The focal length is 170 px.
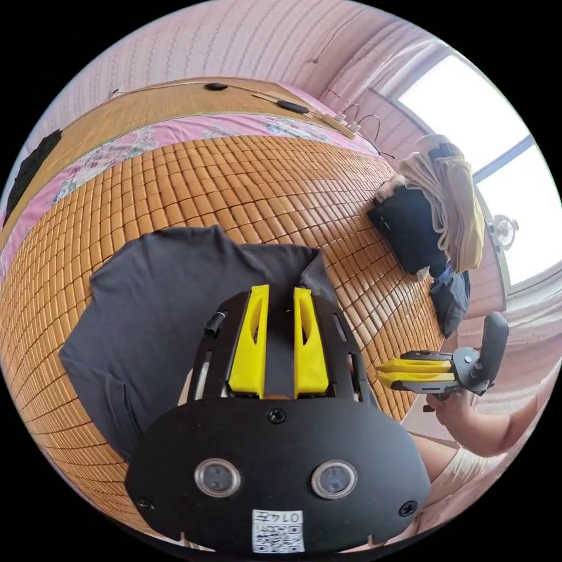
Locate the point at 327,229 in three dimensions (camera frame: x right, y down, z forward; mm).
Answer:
(89, -117, 323)

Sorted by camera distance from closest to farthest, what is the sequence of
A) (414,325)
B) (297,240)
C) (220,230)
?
(220,230), (297,240), (414,325)

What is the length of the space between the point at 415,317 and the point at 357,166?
0.57 m

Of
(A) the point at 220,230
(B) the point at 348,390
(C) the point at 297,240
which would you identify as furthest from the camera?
(C) the point at 297,240

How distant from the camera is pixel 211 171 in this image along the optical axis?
257 mm

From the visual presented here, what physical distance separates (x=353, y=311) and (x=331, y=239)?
0.489 feet

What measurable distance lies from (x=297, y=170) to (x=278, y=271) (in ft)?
0.93

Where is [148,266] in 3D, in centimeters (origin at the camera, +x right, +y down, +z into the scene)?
(-18.3, -2.7, 17.7)

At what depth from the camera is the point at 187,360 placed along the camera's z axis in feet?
0.56

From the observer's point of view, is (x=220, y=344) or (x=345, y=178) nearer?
(x=220, y=344)

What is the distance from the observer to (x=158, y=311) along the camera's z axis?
0.567 ft

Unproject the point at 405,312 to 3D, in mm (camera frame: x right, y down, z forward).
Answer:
(320, 68, 361)

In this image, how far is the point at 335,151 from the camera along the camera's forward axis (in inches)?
18.44

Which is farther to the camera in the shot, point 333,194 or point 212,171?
point 333,194

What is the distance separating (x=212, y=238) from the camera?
21.7 cm

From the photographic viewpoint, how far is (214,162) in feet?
0.87

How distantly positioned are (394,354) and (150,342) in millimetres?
453

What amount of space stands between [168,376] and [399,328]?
460mm

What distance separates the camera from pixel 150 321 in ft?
0.54

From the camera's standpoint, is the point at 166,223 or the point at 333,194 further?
the point at 333,194

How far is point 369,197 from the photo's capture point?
44.2 centimetres

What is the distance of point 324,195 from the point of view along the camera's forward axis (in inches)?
13.92

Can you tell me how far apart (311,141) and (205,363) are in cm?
65.8
